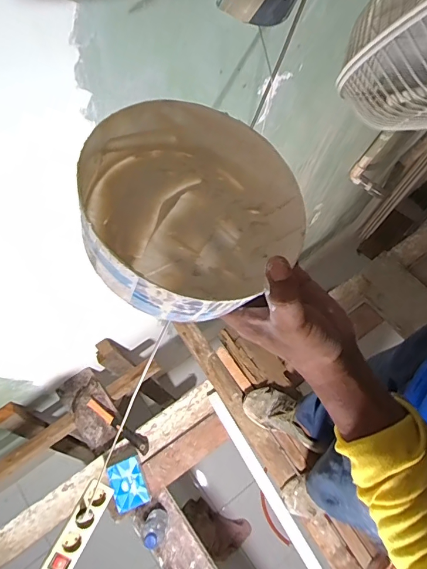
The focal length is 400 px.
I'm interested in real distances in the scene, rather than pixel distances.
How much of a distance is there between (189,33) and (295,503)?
1205 millimetres

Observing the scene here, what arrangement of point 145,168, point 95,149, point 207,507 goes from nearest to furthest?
point 95,149
point 145,168
point 207,507

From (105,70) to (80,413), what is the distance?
3.674 feet

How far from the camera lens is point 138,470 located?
1187mm

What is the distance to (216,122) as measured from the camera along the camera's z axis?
0.351 m

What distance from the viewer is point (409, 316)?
1.480 meters

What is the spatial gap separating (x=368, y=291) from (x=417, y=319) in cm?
19.9

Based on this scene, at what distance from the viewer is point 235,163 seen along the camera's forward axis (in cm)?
38.2

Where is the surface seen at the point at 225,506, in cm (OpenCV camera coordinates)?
(7.8, 144.3, 261.9)

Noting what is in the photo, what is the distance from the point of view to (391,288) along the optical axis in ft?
4.940

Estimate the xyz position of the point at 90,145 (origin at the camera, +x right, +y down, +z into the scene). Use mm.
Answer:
(-96, -109, 314)

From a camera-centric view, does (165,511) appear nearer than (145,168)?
No

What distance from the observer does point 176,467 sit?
4.134 feet

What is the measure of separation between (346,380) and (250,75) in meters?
0.520

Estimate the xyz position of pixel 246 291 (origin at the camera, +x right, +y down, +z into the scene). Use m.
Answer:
(0.029, 0.006, 0.354)

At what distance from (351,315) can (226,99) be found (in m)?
1.033

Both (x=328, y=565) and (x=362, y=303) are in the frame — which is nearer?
(x=328, y=565)

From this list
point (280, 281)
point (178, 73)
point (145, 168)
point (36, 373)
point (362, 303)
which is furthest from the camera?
point (362, 303)

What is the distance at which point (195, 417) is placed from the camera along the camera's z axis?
1322 millimetres

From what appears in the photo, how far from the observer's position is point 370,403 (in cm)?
34.6

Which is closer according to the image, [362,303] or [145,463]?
[145,463]

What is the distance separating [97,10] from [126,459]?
3.723 ft

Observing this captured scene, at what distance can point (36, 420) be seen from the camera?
4.382 ft
